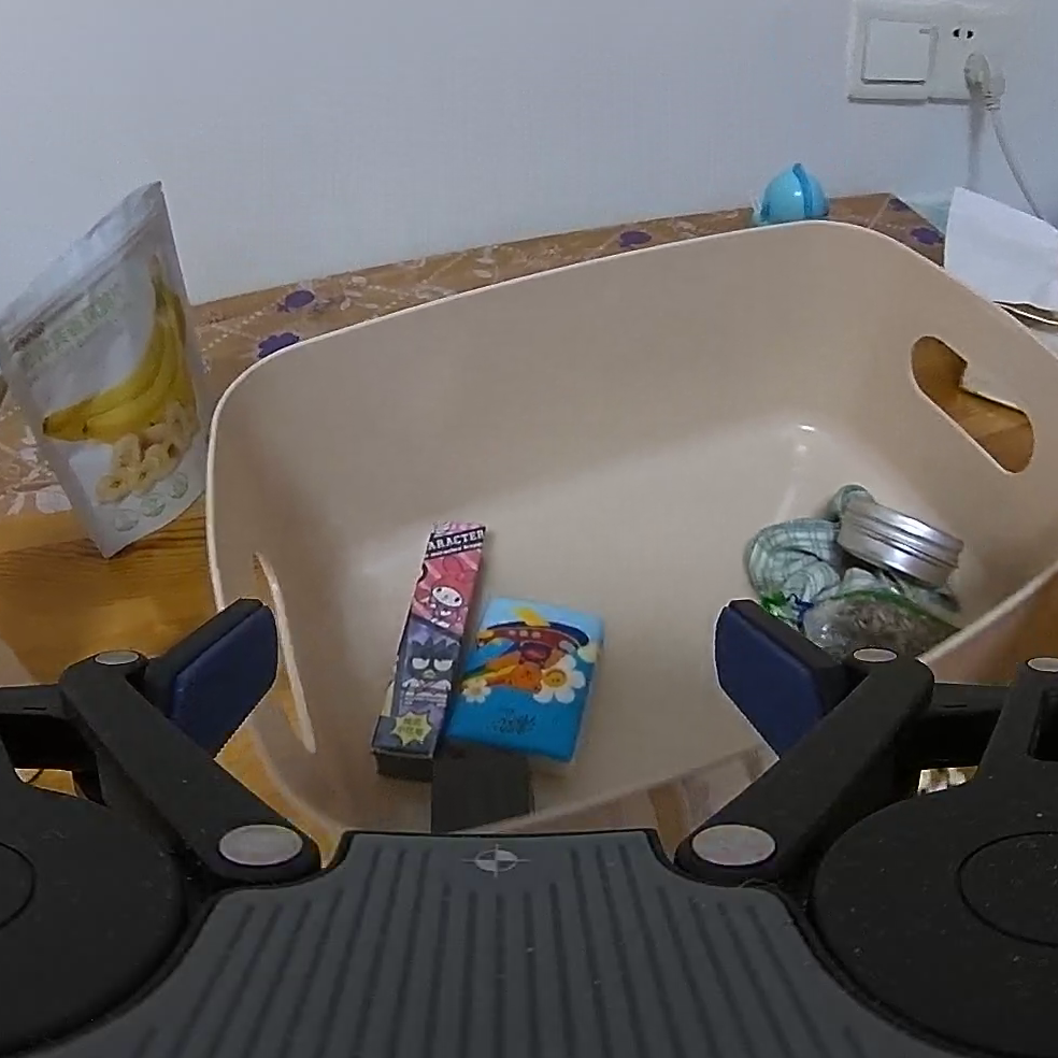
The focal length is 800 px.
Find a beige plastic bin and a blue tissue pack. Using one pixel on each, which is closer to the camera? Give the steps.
Beige plastic bin: at (622, 412), depth: about 36.5 cm
Blue tissue pack: at (527, 680), depth: about 28.3 cm
Compare the depths: 28.3 < 36.5
Closer to the camera: blue tissue pack
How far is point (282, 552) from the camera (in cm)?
30.0
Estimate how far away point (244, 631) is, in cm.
12.4
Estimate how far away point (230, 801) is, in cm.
6.7
